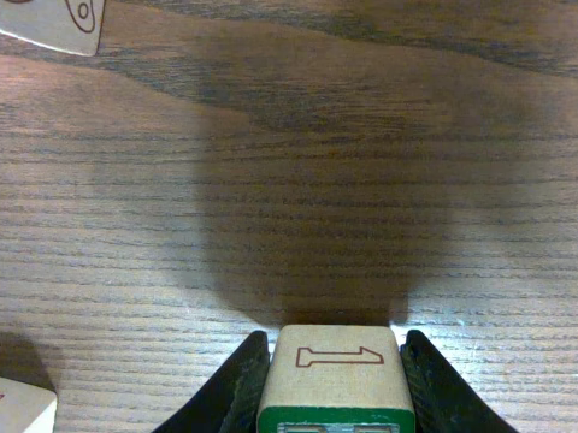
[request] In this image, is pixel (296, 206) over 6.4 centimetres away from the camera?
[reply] yep
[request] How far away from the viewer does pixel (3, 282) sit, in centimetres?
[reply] 11.0 centimetres
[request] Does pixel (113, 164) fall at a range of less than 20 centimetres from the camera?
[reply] yep
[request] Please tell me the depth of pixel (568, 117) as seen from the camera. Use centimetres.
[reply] 8.3 centimetres
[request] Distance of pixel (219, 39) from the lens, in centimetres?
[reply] 8.7 centimetres
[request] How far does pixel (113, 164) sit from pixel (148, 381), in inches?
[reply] 2.4 inches
